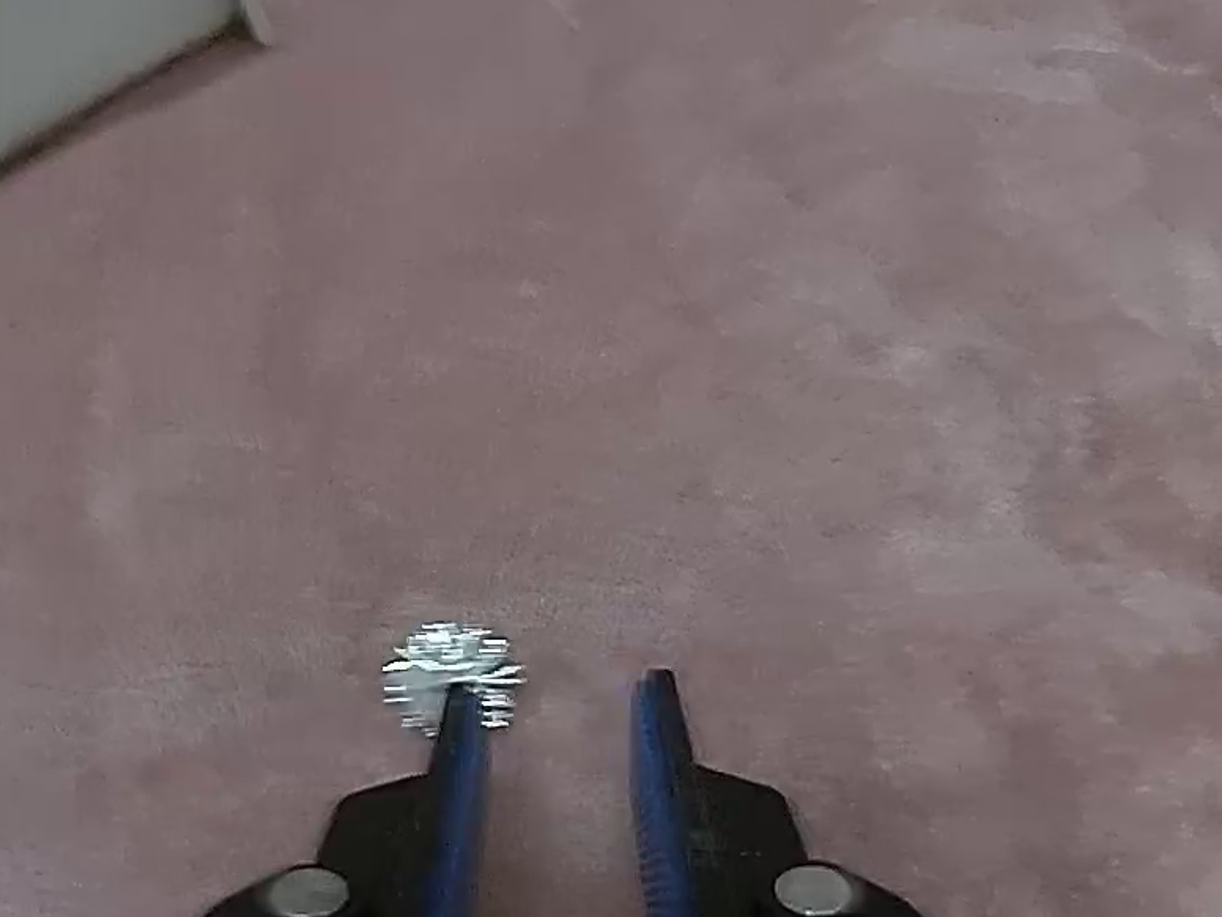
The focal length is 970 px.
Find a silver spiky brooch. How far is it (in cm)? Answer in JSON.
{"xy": [446, 651], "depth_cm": 15.6}
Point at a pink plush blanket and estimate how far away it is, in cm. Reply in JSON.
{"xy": [874, 189], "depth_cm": 19.7}
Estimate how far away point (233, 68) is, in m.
0.249
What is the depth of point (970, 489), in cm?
15.9
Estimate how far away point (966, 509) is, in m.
0.158
